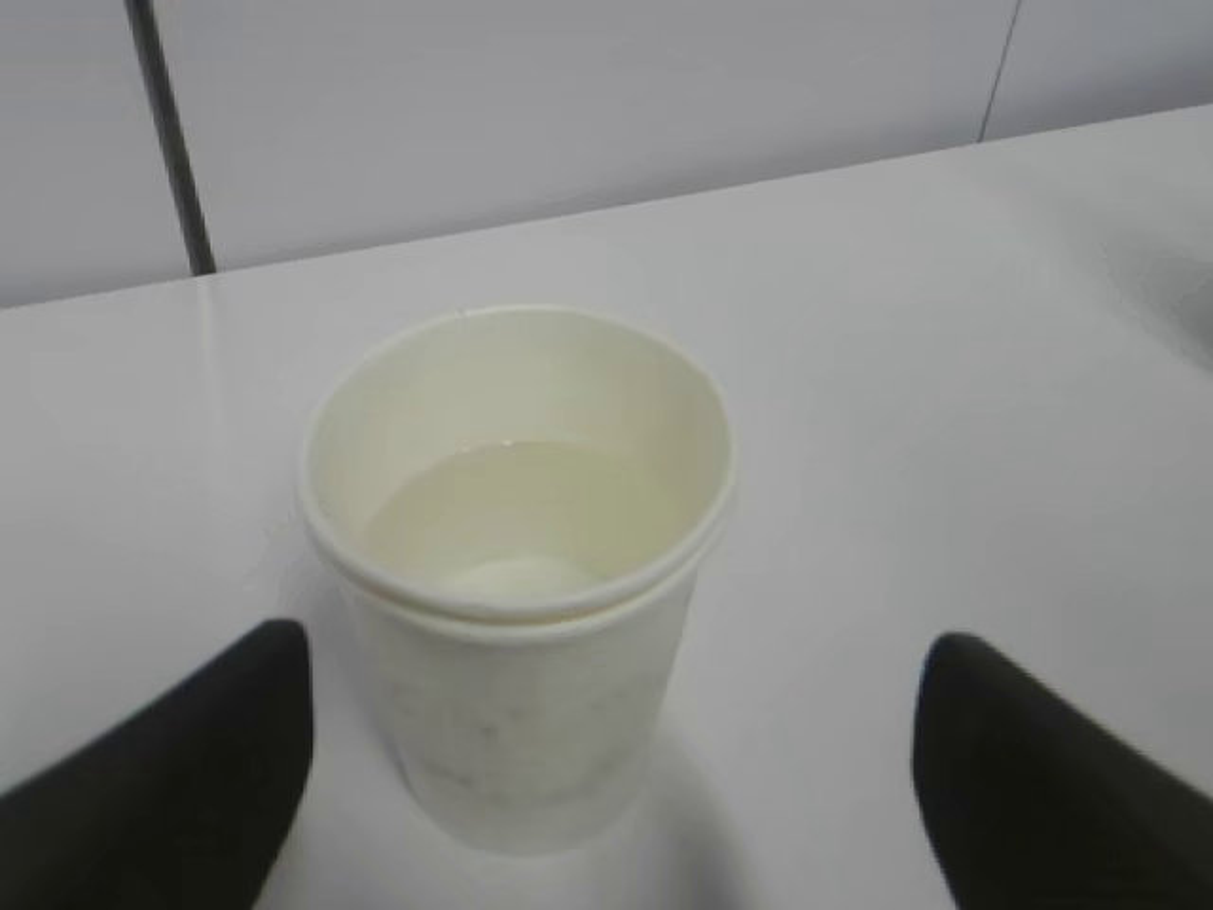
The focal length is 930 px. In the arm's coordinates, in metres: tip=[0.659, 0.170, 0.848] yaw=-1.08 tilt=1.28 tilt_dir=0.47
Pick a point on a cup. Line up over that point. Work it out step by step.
Cup: pixel (516, 628)
Going straight down, the gripper lands: below the image
Offset right in the image ≈ -0.014 m
Offset up in the image ≈ 0.003 m
Image right, in the arm's axes = (cos(yaw), sin(yaw)) = (cos(-1.08), sin(-1.08)) = (0.471, -0.882)
Image up, in the arm's axes = (-sin(yaw), cos(yaw)) = (0.882, 0.471)
Move = offset right × image right + offset up × image up = -0.014 × (0.471, -0.882) + 0.003 × (0.882, 0.471) = (-0.004, 0.014) m
New position = tip + move = (0.659, 0.170) + (-0.004, 0.014) = (0.655, 0.184) m
Distance to move = √((-0.004)² + 0.014²) = 0.015 m
Lined up before the move (within 0.02 m)? 0.015 < 0.02, so yes
